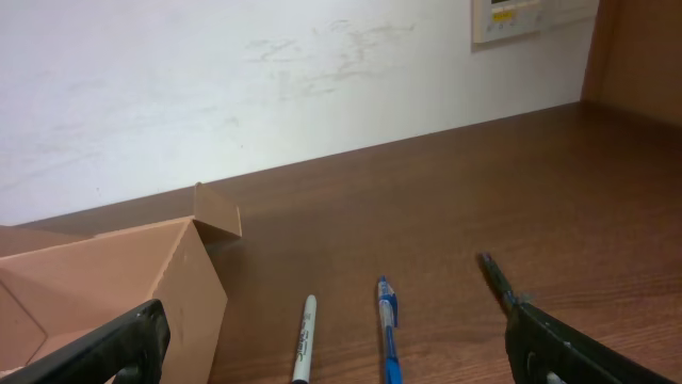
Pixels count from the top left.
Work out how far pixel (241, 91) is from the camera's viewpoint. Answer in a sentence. Pixel (241, 91) lies at roughly 560 millimetres from the camera.
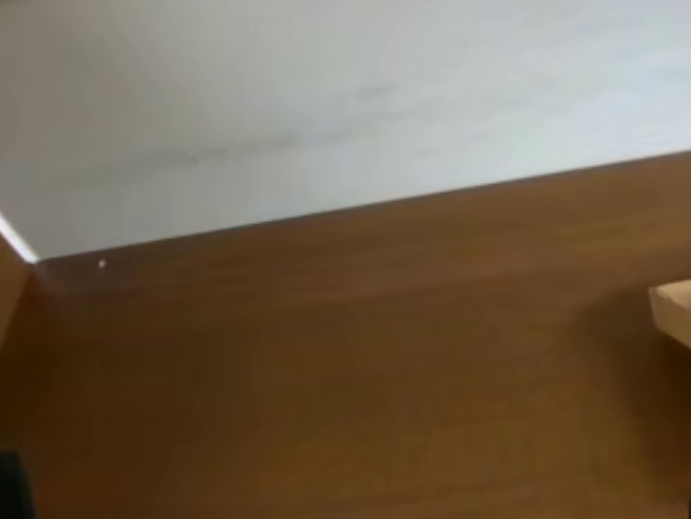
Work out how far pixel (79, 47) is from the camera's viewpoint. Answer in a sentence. Pixel (79, 47) lies at roughly 708 millimetres from the camera.
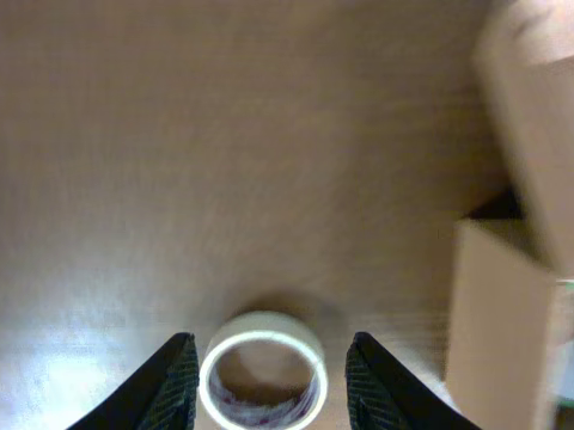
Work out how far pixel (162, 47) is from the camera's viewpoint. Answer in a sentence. Pixel (162, 47) lies at roughly 235 millimetres from the camera.
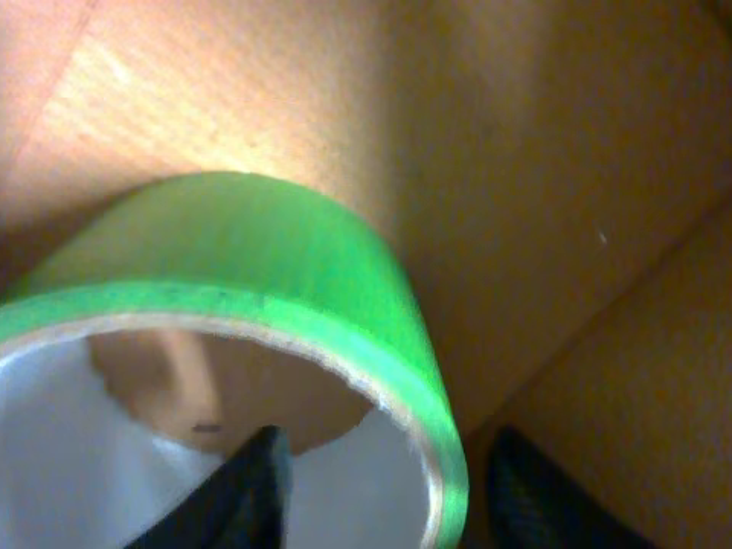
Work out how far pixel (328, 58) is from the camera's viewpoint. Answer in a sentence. Pixel (328, 58) lies at roughly 104 millimetres from the camera.
